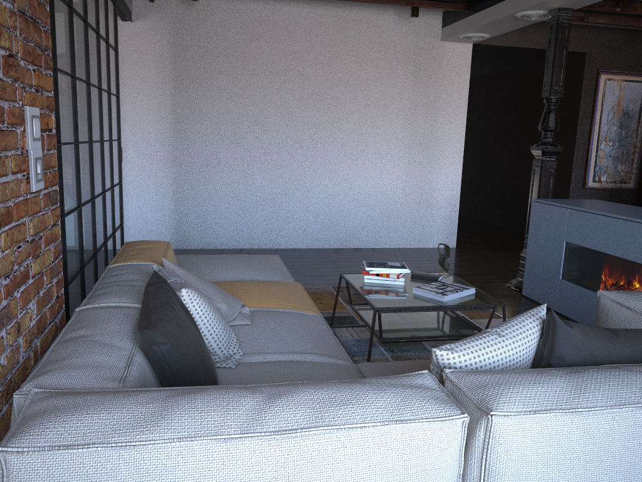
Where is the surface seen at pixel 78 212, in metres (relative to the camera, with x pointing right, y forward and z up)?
(-1.44, 3.30, 0.19)

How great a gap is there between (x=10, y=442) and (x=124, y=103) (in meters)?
5.27

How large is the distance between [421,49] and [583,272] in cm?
343

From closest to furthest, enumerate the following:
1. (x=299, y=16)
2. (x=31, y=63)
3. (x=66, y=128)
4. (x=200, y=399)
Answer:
1. (x=200, y=399)
2. (x=31, y=63)
3. (x=66, y=128)
4. (x=299, y=16)

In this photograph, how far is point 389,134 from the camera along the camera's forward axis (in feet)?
21.2

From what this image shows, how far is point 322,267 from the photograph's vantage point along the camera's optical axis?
5.60 m

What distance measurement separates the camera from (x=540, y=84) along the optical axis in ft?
25.3

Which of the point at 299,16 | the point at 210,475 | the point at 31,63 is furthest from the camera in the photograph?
the point at 299,16

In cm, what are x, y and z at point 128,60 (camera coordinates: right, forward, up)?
(-199, 575, 190)

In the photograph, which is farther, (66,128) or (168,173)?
(168,173)

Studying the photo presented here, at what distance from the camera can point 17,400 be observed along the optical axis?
1365 mm

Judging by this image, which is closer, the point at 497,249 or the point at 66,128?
the point at 66,128

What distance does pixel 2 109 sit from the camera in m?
1.48

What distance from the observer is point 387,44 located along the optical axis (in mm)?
6262

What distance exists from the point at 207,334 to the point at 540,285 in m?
3.30

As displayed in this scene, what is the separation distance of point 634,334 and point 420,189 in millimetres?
4998

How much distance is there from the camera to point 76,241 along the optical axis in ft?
10.7

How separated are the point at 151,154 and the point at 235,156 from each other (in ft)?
2.93

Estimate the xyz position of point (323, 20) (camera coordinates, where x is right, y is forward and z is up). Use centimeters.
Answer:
(3, 607, 245)

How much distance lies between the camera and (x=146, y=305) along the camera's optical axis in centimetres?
185

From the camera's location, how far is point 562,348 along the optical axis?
5.50ft

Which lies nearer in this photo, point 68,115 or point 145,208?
point 68,115

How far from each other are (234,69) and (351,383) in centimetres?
518
